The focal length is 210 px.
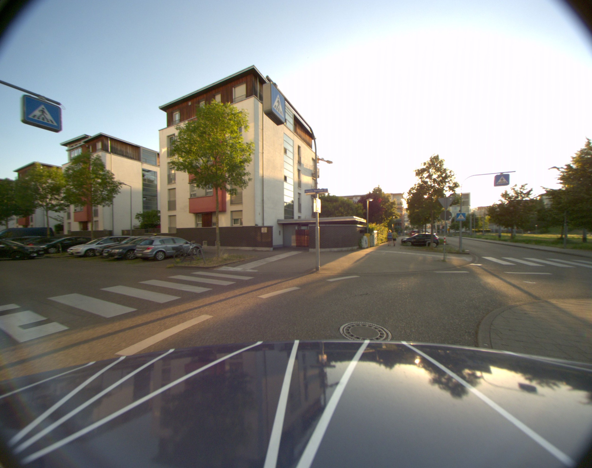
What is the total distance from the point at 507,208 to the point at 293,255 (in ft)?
121

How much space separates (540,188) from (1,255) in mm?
43156

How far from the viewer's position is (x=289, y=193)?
23.3 metres

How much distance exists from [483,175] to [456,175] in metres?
1.79

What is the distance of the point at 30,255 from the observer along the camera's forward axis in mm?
14727

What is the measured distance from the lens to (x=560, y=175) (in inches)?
711

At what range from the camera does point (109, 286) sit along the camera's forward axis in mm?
7033

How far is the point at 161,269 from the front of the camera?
10548 mm

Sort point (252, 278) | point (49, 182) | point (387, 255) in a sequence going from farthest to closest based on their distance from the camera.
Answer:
point (49, 182) → point (387, 255) → point (252, 278)

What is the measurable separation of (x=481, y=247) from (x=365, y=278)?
874 inches

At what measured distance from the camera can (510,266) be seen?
11.3m

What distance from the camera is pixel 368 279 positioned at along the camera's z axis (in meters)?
8.45

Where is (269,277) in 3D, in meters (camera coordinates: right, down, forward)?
(-1.16, 1.71, 8.60)

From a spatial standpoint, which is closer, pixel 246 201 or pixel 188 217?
pixel 246 201

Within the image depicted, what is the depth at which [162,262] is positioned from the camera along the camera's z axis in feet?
42.3

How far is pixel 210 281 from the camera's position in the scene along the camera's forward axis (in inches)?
312

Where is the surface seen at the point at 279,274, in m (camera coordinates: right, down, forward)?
(-0.78, 1.69, 9.27)

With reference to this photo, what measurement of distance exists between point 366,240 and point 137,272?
52.9ft

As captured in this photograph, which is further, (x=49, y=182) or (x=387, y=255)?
(x=49, y=182)

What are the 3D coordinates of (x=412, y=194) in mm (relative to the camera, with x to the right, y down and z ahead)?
(9538, -3463, 17260)

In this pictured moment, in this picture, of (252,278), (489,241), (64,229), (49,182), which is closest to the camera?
(252,278)

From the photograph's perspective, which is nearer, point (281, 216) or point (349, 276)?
point (349, 276)

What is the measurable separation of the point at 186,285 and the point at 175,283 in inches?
23.9
